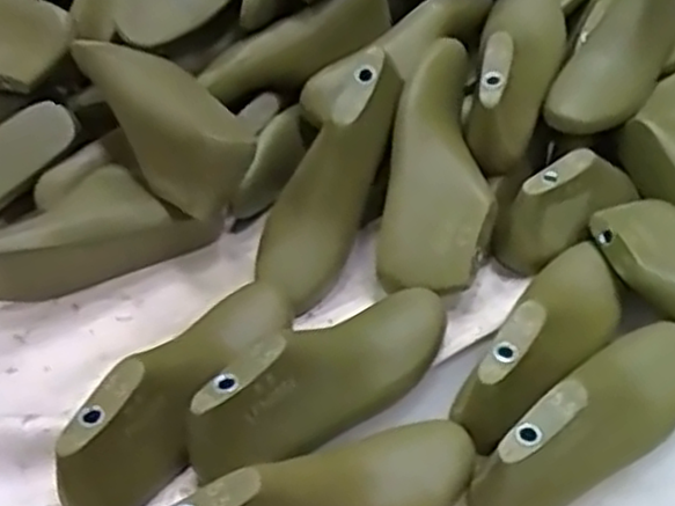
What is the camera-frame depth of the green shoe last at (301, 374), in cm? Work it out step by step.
Edges: (186, 428), (443, 338)
Real span across the view ≈ 19.2 cm
Span in pixels = √((443 − 186)² + (428 − 338)²) = 272 px
Focal length ≈ 840 px
Distance = focal length × real span / span in pixels = 840 × 19.2 / 272 = 59.3 cm
